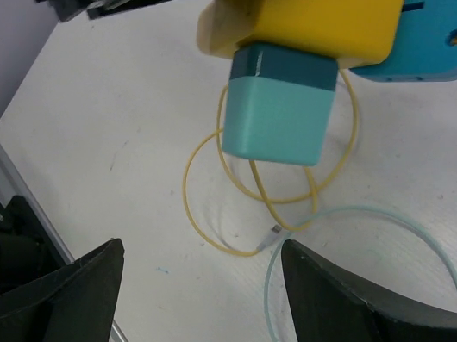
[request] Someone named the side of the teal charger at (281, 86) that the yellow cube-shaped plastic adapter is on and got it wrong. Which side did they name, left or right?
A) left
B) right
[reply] A) left
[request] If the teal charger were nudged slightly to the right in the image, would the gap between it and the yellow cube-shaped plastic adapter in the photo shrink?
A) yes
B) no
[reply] A) yes
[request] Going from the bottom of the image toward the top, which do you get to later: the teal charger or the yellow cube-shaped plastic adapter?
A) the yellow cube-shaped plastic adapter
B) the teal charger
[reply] A) the yellow cube-shaped plastic adapter
